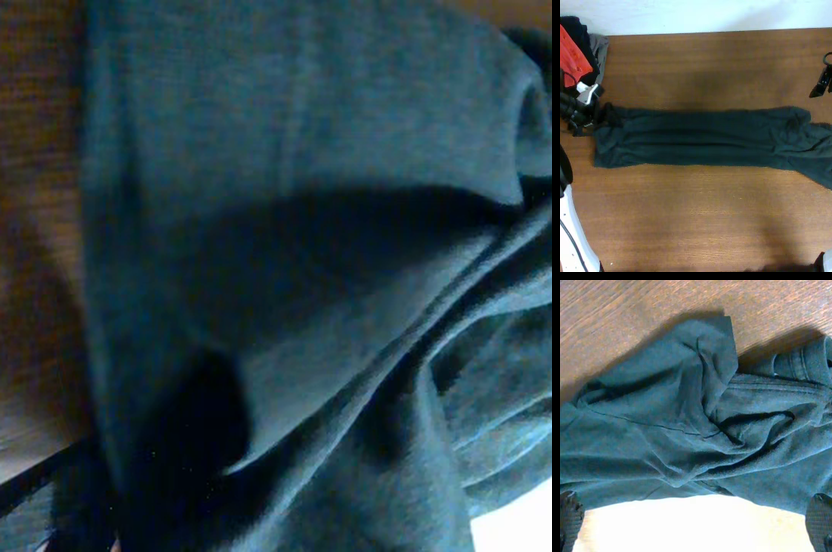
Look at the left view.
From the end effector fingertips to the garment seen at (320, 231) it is 4.3 centimetres.
